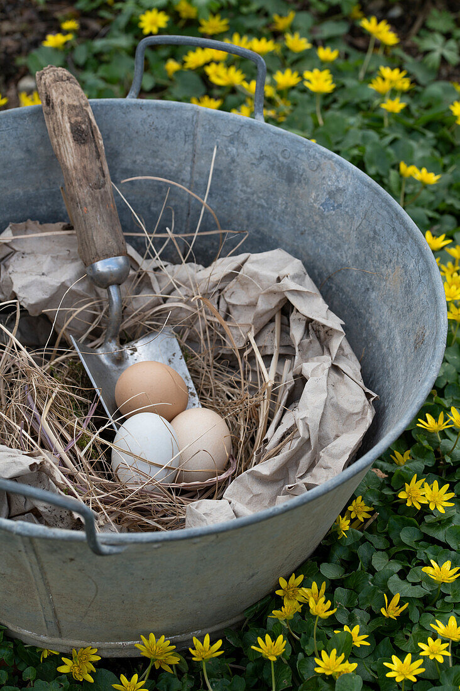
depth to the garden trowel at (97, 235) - 0.685 m.
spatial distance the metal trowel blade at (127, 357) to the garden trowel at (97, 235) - 0.101 m.
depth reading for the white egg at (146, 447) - 0.640 m.
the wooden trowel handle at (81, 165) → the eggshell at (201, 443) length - 0.214 m.
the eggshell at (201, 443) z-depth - 0.656 m.
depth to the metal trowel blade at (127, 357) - 0.733 m.
